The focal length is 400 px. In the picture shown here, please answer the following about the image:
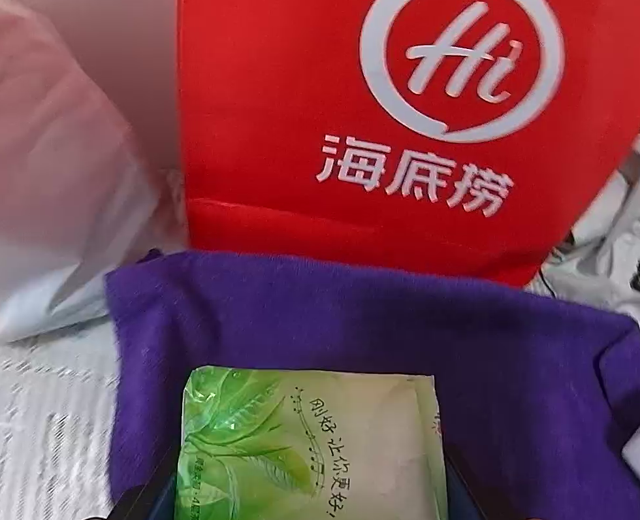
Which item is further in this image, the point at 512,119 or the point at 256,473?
the point at 512,119

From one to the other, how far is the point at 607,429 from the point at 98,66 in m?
0.42

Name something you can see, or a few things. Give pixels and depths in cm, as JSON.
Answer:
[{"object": "green tissue pack", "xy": [311, 466], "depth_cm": 8.7}, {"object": "purple towel", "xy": [517, 362], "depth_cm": 23.3}]

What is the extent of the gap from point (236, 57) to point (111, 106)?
0.07 m

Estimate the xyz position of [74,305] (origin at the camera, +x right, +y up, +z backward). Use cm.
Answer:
(-12.2, -1.7, -17.2)

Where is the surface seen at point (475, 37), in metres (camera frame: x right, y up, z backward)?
(0.060, 0.091, -0.133)

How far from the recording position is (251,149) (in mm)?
180

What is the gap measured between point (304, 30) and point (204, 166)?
0.08m

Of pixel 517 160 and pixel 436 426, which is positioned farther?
pixel 517 160

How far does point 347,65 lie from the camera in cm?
14.7

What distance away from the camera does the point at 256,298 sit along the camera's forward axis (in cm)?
20.1

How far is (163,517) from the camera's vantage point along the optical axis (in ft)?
0.24

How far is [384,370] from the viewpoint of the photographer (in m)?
0.21

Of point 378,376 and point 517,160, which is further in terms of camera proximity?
point 517,160

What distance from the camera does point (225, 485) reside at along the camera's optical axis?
3.24 inches

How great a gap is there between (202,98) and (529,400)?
0.807 feet

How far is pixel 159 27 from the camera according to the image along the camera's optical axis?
204mm

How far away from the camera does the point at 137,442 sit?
132 mm
